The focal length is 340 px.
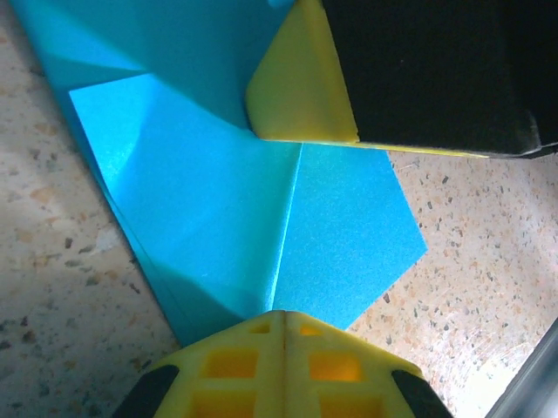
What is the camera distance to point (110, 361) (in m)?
0.07

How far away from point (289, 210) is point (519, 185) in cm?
15.4

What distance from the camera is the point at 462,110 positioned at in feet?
0.21

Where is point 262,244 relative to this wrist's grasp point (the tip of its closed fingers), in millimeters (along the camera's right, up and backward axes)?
(-6, 24, -4)

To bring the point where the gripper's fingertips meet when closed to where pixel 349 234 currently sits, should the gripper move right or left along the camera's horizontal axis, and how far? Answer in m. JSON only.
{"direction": "right", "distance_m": 0.022}

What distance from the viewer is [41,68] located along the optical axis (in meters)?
0.08

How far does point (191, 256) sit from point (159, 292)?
0.037 ft

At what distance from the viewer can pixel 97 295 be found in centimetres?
7.5

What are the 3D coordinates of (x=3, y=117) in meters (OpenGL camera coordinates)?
(-0.058, 0.019, -0.071)

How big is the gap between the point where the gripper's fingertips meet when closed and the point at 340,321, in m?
0.02

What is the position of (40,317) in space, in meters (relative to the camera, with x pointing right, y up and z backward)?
(-0.049, -0.022, -0.069)

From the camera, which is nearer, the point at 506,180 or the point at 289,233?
the point at 289,233

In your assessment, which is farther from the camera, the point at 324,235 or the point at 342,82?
the point at 324,235

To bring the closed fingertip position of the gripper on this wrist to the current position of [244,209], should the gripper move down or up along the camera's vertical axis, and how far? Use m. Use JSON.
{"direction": "up", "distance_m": 0.034}

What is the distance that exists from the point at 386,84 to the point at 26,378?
0.09 meters

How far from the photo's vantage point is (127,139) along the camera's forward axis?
0.08 metres

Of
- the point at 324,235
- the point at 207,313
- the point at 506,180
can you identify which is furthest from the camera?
the point at 506,180

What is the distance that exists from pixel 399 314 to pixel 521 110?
83mm

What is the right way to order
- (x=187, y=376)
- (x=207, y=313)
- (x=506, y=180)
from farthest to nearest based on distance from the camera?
(x=506, y=180), (x=207, y=313), (x=187, y=376)

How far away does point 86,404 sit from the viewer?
2.80 inches

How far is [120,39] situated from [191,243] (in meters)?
0.05

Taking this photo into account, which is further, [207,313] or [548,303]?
[548,303]

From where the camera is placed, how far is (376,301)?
118 millimetres

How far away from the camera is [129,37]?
8.5 cm

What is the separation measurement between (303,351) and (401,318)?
67mm

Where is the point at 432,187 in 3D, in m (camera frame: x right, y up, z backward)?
(0.065, 0.009, -0.144)

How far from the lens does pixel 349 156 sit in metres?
0.12
